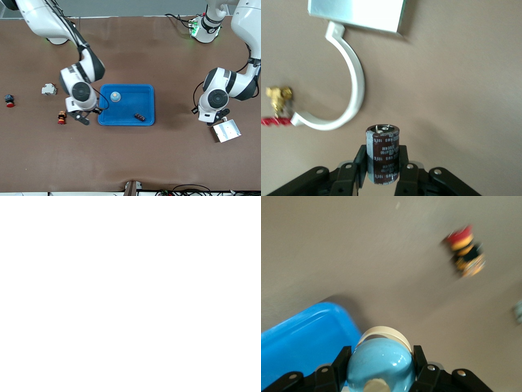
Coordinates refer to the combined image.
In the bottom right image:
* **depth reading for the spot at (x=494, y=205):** 28.3cm
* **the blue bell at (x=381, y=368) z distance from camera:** 11.4cm
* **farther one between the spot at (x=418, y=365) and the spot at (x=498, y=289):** The spot at (x=498, y=289)
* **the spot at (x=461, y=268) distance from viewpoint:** 27.4cm
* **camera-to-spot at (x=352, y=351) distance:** 25.5cm
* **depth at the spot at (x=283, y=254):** 23.7cm
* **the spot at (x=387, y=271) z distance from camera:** 26.9cm
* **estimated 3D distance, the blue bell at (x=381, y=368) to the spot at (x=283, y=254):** 23.0cm
